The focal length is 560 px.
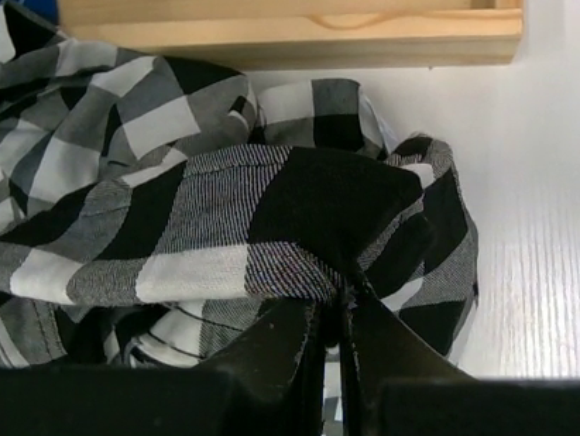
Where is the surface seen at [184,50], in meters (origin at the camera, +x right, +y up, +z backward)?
(-0.067, 0.108, -0.357)

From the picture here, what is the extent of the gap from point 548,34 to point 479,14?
7.3 cm

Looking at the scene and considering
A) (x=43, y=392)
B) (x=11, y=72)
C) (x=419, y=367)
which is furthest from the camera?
(x=11, y=72)

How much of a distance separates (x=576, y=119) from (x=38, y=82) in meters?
0.35

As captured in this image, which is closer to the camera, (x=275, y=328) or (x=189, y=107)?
(x=275, y=328)

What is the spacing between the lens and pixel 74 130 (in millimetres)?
362

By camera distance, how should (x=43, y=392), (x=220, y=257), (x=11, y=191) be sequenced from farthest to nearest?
(x=11, y=191)
(x=220, y=257)
(x=43, y=392)

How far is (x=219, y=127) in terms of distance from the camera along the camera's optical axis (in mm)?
325

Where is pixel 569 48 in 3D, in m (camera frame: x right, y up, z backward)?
(0.184, 0.111, -0.341)

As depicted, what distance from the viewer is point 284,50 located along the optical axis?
348mm

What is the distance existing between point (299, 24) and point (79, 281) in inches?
8.88

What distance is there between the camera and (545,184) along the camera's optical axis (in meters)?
0.34

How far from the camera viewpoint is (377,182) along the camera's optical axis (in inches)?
5.72

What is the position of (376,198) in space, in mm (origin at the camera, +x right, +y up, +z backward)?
(22, 5, -141)

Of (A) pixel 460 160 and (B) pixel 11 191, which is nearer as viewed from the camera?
(A) pixel 460 160

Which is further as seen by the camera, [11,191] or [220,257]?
[11,191]

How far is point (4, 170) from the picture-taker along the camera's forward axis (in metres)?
0.40

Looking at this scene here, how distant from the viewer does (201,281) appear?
129 mm

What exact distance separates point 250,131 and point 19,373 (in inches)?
11.96

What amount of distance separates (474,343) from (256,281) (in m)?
0.27

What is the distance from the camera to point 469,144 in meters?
0.35

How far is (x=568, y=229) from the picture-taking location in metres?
0.33

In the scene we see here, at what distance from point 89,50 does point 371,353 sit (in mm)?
335
